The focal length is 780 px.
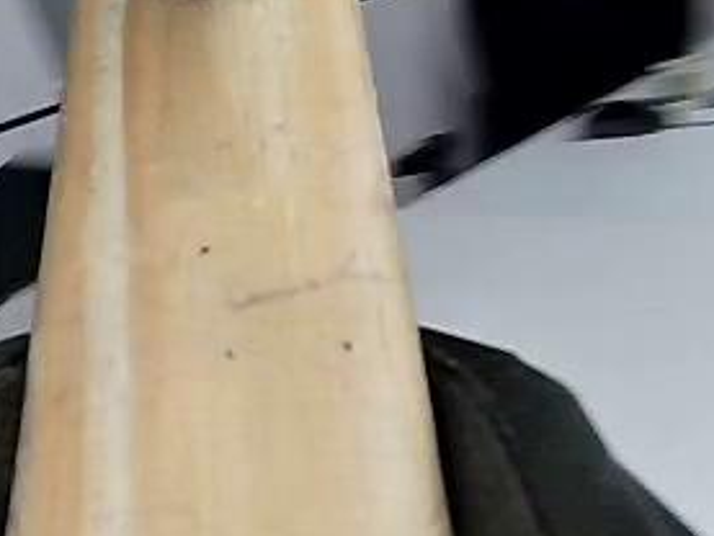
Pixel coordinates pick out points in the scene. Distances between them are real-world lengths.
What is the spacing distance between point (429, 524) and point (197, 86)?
5.2cm

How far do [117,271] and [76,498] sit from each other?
2.3 centimetres

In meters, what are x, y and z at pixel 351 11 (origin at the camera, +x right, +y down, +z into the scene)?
(-0.001, -0.030, 0.093)

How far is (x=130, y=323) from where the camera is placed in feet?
0.24

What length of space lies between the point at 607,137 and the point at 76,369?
925mm

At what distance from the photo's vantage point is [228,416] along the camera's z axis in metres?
0.07

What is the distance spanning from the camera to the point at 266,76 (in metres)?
0.09

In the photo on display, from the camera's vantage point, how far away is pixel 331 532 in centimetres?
6.6

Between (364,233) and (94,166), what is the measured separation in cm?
3.0

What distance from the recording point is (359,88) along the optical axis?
0.09 meters

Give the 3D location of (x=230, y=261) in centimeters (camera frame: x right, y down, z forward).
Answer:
(-1.3, -0.1, 7.8)

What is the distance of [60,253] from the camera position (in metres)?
0.08

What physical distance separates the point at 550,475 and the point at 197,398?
31mm

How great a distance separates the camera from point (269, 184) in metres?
0.08

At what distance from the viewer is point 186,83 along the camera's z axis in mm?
87

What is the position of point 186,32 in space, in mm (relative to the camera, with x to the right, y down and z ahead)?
(-20, -27, 89)

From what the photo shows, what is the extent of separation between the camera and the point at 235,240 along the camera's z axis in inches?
3.11
